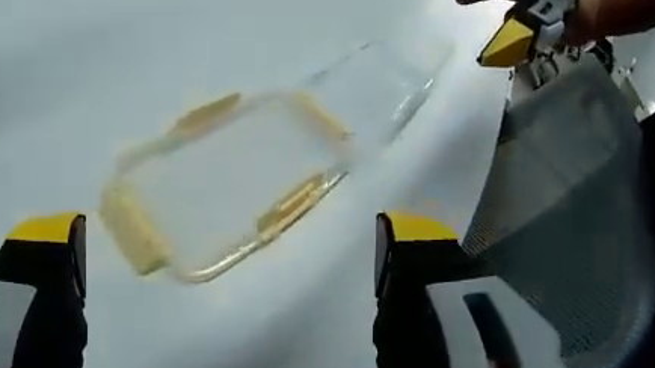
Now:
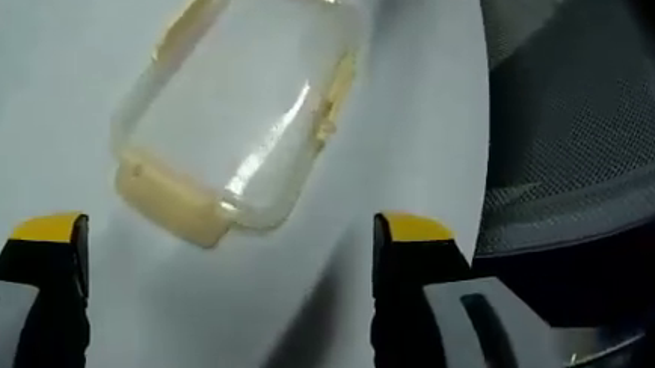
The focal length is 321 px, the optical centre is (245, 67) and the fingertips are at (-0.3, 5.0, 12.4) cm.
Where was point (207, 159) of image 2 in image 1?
[173, 215]
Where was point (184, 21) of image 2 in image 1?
[205, 111]
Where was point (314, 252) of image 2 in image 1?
[217, 314]
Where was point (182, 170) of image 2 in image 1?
[150, 213]
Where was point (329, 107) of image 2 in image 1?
[280, 219]
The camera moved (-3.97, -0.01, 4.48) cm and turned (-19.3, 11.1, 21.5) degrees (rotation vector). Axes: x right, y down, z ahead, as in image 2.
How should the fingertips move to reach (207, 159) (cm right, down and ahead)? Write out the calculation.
Same point in image 1: (173, 215)
Lens distortion: large, but it mostly cancels out here
With the camera's turn undone = (173, 215) rotated by (19.3, -11.1, -21.5) degrees = (154, 129)
Parallax in x = 154 - 207 = -53 px
Pixels from centre = 154 - 245 = -91 px
Depth = (focal length * move right - pixels from centre * move ahead) / parallax = (321 * (-3.97) - (-91) * 4.48) / (-53) = (-1274.37 - (-407.68)) / (-53) = -866.69 / (-53) = 16.4 cm
Right of the camera = (x - centre x) * depth / focal length = (207 - 245) * 16.4 / 321 = -1.9 cm
Down from the camera = (y - centre y) * depth / focal length = (159 - 67) * 16.4 / 321 = 4.7 cm
Offset = (right, down, depth) - fingertips = (-1.9, 4.7, 16.4) - (-0.3, 5.0, 12.4) = (-1.6, -0.3, 4.0) cm
Between the fingers? no
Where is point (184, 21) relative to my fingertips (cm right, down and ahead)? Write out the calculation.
Same point in image 1: (205, 111)
Lens distortion: small
With the camera's turn undone = (205, 111) rotated by (19.3, -11.1, -21.5) degrees = (140, 28)
Parallax in x = 140 - 184 = -44 px
Pixels from centre = 140 - 245 = -105 px
Depth = (focal length * move right - pixels from centre * move ahead) / parallax = (321 * (-3.97) - (-105) * 4.48) / (-44) = (-1274.37 - (-470.4)) / (-44) = -803.97 / (-44) = 18.3 cm
Right of the camera = (x - centre x) * depth / focal length = (184 - 245) * 18.3 / 321 = -3.5 cm
Down from the camera = (y - centre y) * depth / focal length = (21 - 67) * 18.3 / 321 = -2.6 cm
Offset = (right, down, depth) - fingertips = (-3.5, -2.6, 18.3) - (-0.3, 5.0, 12.4) = (-3.2, -7.6, 5.9) cm
Between the fingers? no
